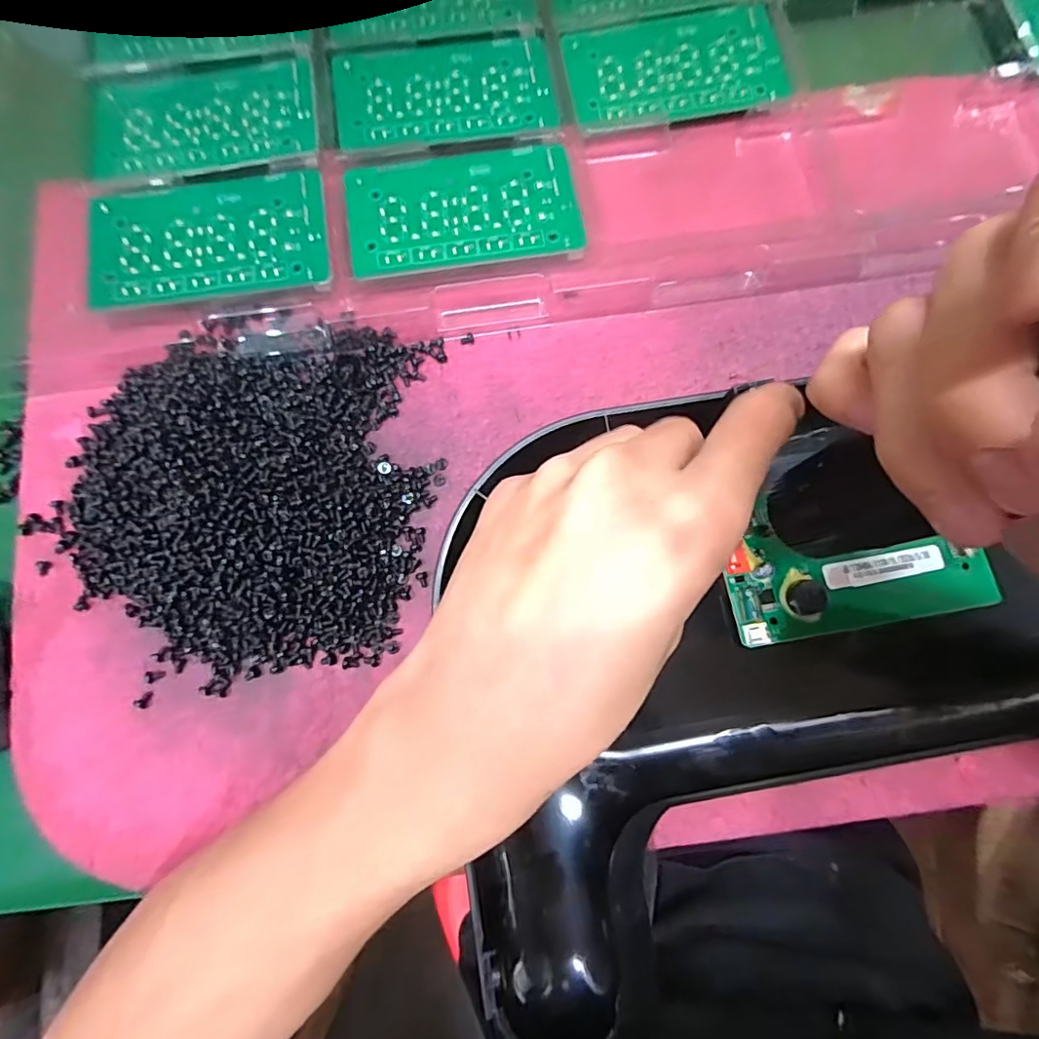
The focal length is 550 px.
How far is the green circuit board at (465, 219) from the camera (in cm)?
25.7
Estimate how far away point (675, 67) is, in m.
0.275
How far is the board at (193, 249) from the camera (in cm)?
25.1
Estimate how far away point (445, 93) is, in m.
0.269
